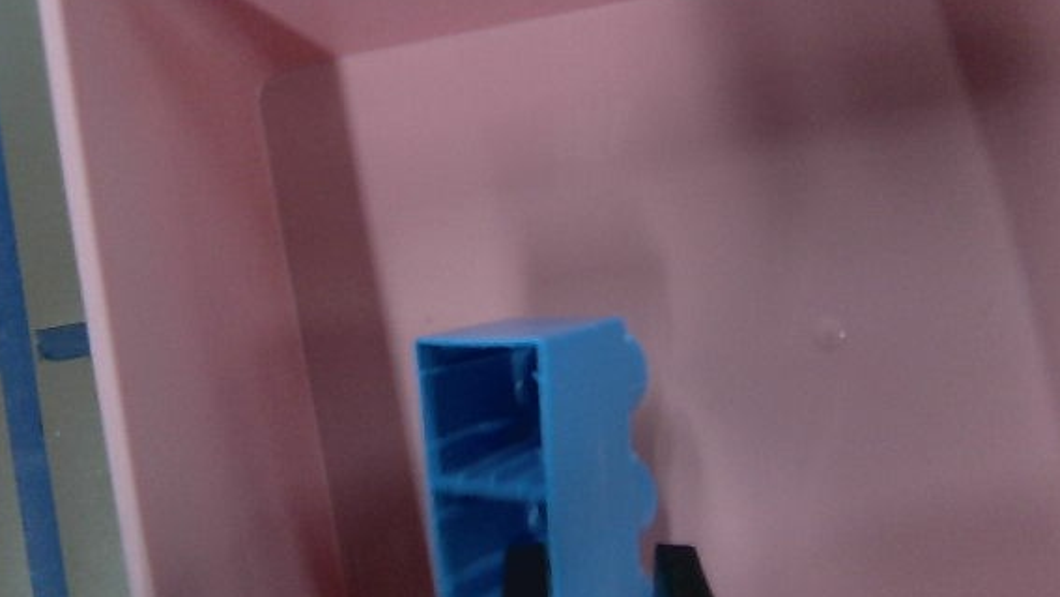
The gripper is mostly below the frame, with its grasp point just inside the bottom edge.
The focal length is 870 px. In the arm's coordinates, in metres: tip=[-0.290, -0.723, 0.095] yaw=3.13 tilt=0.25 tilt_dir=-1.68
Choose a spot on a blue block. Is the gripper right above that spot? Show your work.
Blue block: pixel (548, 521)
Where the gripper would land: (601, 566)
Offset right in the image ≈ -0.011 m
Offset up in the image ≈ 0.011 m
Image right, in the arm's axes = (cos(yaw), sin(yaw)) = (cos(3.13), sin(3.13)) = (-1.000, 0.012)
Image up, in the arm's axes = (-sin(yaw), cos(yaw)) = (-0.012, -1.000)
Move = offset right × image right + offset up × image up = -0.011 × (-1.000, 0.012) + 0.011 × (-0.012, -1.000) = (0.011, -0.011) m
Goal = tip + move = (-0.290, -0.723) + (0.011, -0.011) = (-0.279, -0.734) m
Distance to move = √(0.011² + (-0.011)²) = 0.016 m
Lined up (within 0.02 m)? 0.016 < 0.02, so yes
